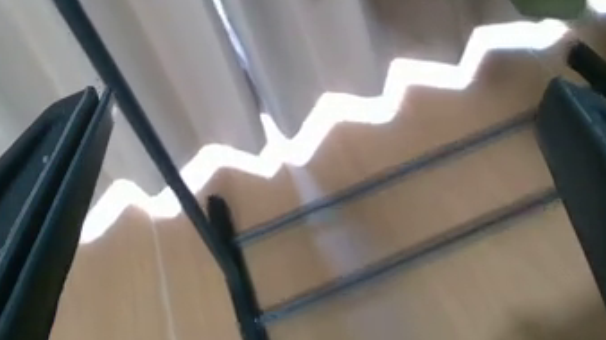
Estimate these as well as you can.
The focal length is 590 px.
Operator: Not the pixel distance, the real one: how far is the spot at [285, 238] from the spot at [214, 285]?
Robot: about 5.8 in
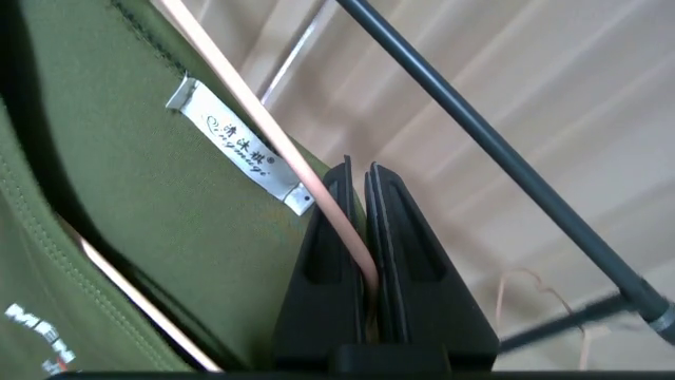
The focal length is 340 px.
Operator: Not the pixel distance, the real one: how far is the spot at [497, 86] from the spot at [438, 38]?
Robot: about 4.8 in
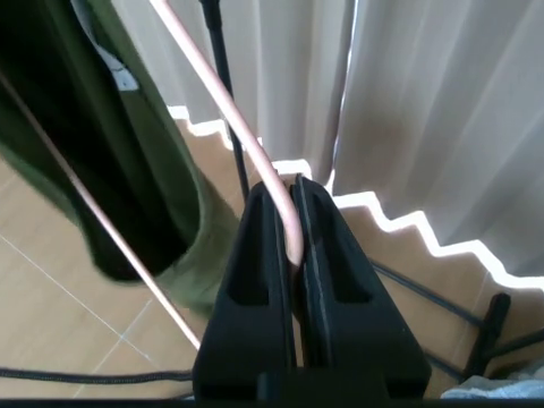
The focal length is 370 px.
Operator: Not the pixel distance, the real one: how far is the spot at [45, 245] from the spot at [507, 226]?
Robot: about 56.3 in
